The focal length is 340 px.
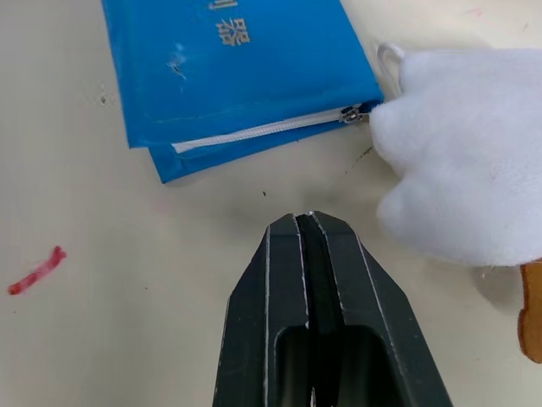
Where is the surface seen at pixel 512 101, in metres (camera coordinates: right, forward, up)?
(0.067, 0.094, 0.028)

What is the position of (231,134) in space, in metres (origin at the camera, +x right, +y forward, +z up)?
(-0.013, 0.111, 0.023)

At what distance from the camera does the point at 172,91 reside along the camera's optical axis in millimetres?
111

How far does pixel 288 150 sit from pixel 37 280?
9.8 cm

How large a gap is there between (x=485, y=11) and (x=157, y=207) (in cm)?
16.8

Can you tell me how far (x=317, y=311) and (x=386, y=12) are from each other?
0.14 meters

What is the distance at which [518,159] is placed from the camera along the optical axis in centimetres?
8.7

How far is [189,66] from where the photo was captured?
11.5cm

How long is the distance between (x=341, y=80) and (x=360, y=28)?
4.1cm

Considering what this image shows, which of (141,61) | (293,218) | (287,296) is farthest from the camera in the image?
(141,61)

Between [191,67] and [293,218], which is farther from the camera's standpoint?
[191,67]

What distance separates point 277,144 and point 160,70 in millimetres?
49

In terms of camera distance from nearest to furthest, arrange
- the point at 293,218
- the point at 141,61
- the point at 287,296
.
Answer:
the point at 287,296 → the point at 293,218 → the point at 141,61

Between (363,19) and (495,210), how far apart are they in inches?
4.05

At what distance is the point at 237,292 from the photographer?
0.212ft

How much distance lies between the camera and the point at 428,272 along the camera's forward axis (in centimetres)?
11.6

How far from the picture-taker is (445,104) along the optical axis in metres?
0.10

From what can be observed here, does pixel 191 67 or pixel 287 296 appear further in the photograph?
pixel 191 67

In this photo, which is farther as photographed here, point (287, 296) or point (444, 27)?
point (444, 27)

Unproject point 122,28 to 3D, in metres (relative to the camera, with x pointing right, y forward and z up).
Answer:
(-0.053, 0.120, 0.063)

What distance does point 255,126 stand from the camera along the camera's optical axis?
0.366 ft

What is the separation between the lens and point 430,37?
14.7 cm

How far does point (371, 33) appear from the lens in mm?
145
